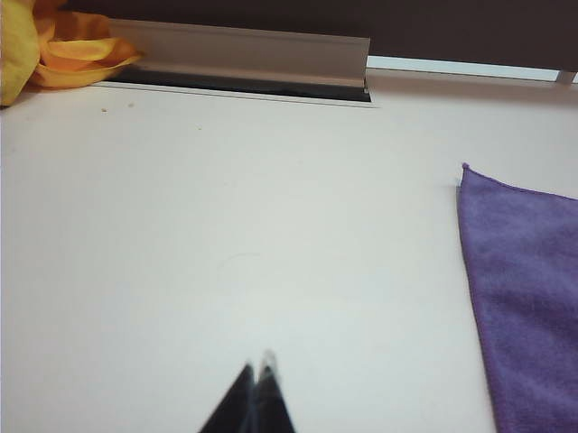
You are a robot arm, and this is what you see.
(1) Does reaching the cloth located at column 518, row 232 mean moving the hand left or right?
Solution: right
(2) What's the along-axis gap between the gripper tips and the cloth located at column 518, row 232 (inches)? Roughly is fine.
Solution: 9 in
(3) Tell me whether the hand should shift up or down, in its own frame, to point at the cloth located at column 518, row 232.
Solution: down
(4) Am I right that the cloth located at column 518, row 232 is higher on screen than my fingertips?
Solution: yes
